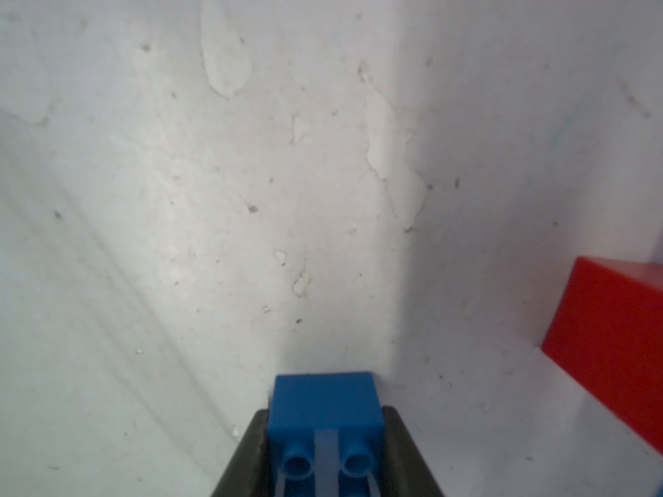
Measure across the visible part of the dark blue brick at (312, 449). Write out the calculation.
Physical size ≈ 3.0 cm
Edge pixels: (272, 449), (381, 449)
Apparent size = 381 - 272 = 109 px
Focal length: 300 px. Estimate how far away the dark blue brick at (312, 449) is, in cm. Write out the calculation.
Distance = focal length × physical size / apparent size = 300 × 3.0 / 109 = 8.3 cm
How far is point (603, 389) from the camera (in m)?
0.080
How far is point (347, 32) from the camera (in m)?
0.068
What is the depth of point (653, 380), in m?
0.069
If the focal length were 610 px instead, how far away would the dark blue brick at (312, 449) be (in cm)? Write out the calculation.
Distance = focal length × physical size / apparent size = 610 × 3.0 / 109 = 16.8 cm
